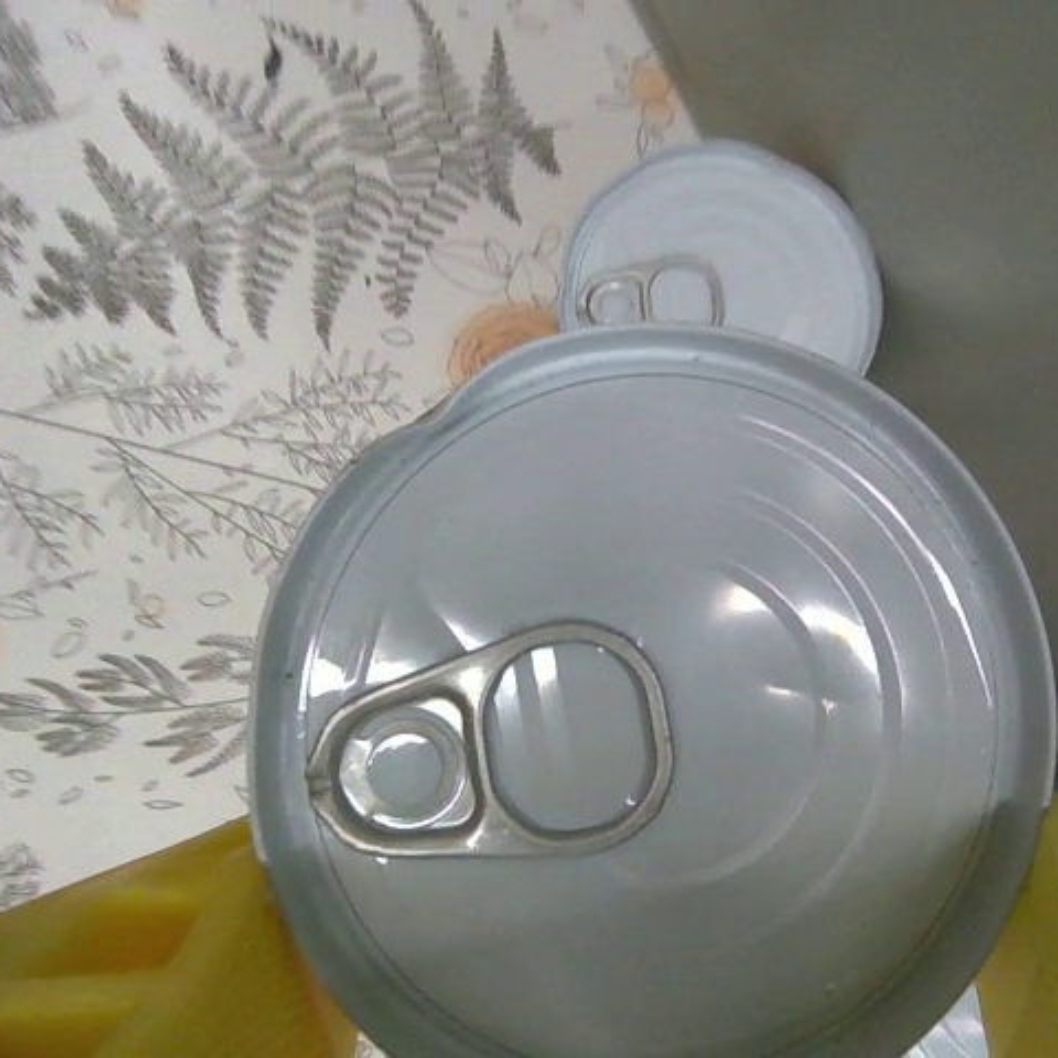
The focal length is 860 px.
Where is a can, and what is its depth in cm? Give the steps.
Pixel: (657, 715)
Endpoints: (254, 692), (1052, 692)
Size in the image = 1052 - 254 = 798 px
Real size ≈ 7.5 cm
Distance from the camera = focal length · real size / size in the image = 860 · 7.5 / 798 = 8.1 cm
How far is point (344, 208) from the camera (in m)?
0.251
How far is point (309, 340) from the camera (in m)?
0.247
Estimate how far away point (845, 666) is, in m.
0.083
